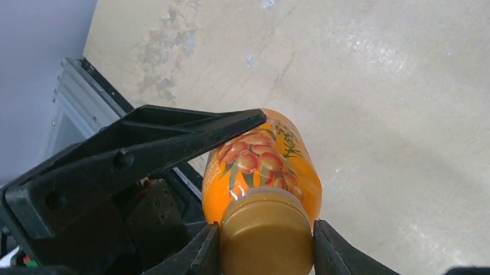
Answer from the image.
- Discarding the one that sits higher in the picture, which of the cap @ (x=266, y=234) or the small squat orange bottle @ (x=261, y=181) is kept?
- the cap
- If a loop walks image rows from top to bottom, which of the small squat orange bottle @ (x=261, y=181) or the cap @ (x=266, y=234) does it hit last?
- the cap
